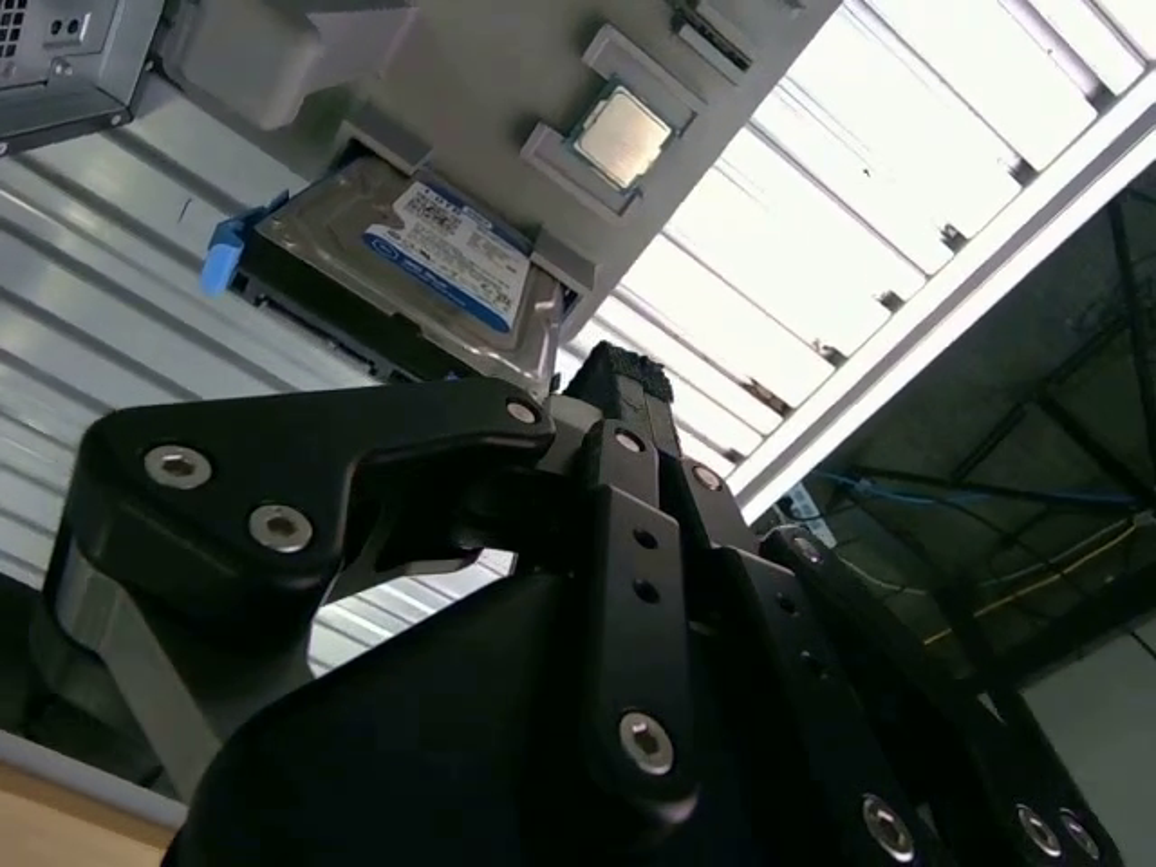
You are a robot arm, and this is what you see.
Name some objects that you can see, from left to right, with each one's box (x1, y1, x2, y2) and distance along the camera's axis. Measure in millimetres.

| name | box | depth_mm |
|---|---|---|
| grey metal computer part | [0, 0, 164, 155] | 291 |
| grey metal computer part | [163, 0, 415, 130] | 188 |
| grey metal computer part | [256, 157, 564, 397] | 255 |
| cpu processor chip | [573, 85, 672, 190] | 313 |

